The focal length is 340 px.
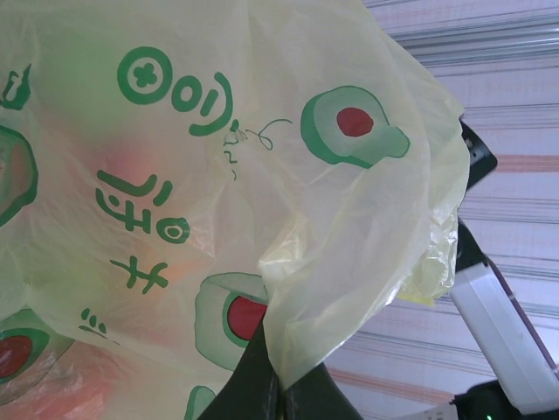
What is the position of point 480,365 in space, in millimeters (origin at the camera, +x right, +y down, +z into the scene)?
(445, 342, 731)

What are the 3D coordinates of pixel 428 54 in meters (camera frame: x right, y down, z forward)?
(0.339, -0.340, 0.750)

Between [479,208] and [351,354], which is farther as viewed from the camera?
[351,354]

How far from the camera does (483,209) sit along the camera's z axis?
724 millimetres

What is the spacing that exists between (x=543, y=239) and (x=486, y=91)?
1.071 ft

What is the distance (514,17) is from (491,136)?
0.732 ft

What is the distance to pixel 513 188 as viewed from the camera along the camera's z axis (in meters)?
0.70

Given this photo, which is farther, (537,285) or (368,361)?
(368,361)

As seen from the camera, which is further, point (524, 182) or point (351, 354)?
point (351, 354)

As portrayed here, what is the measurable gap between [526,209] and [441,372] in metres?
0.40

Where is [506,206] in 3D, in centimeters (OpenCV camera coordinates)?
(48.3, -0.4, 70.8)

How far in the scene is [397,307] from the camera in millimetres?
793

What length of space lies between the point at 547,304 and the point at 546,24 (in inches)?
21.45

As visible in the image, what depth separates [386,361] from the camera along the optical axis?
0.81 metres

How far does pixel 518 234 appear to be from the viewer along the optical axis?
2.295 feet

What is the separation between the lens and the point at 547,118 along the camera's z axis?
0.68m

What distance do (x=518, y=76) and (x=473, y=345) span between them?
1.882ft

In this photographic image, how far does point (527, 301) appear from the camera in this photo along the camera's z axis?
0.69 m

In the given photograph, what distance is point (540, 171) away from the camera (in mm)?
684

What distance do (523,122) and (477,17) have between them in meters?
0.23

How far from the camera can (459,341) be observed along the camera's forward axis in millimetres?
746
